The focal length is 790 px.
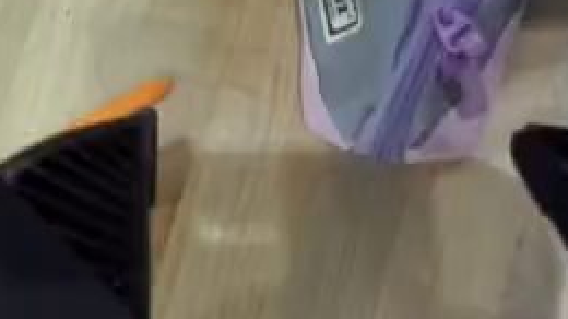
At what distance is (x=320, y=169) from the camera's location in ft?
1.153

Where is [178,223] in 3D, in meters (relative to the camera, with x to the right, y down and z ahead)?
(-0.047, 0.028, 0.348)

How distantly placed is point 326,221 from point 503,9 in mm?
118

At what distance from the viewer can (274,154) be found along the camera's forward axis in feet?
1.154

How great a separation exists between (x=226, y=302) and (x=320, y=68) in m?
0.107

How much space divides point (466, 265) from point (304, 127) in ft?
0.284

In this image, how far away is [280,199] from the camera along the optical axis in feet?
1.148

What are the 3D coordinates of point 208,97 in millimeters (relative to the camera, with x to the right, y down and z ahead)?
(-34, -28, 353)

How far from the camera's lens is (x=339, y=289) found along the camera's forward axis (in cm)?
34.7

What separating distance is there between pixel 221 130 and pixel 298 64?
45mm

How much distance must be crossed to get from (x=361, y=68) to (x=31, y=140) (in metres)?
0.153

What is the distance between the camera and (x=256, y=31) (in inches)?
14.05

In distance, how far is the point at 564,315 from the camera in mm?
348

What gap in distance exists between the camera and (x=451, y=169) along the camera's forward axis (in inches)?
13.89

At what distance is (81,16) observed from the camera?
356mm

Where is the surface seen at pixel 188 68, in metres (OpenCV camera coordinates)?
(-0.043, -0.041, 0.354)

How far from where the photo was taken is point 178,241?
0.347m

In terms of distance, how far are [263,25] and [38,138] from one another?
0.114 meters
